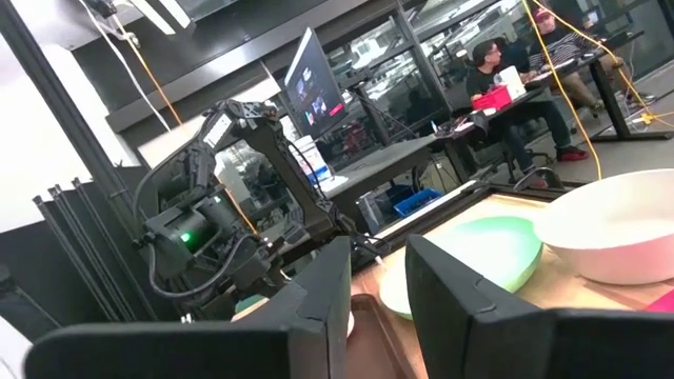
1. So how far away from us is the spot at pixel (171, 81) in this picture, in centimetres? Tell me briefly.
Along the camera's viewing axis, the spot at pixel (171, 81) is 350.9cm out.
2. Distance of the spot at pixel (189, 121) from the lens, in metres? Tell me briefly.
The depth of the spot at pixel (189, 121) is 3.573m.
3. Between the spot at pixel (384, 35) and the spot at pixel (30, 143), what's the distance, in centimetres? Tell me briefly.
The estimated distance from the spot at pixel (30, 143) to the spot at pixel (384, 35) is 339.2cm.
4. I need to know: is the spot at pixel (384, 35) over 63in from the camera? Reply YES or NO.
YES
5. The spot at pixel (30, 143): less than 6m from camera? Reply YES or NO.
YES
